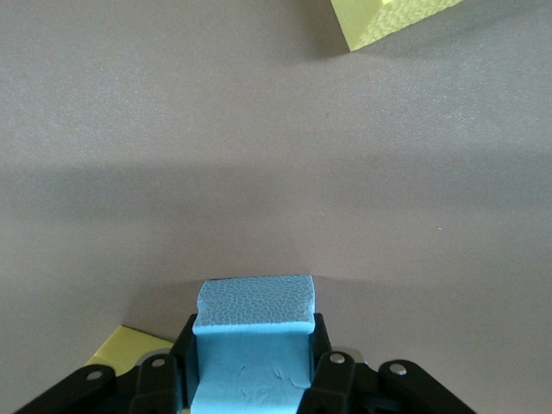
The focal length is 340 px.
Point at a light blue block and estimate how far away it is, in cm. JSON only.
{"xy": [254, 325], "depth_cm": 13.3}
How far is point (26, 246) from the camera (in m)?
0.192
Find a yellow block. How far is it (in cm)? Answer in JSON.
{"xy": [366, 21], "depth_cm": 12.7}
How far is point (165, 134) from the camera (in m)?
0.177
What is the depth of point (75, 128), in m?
0.178
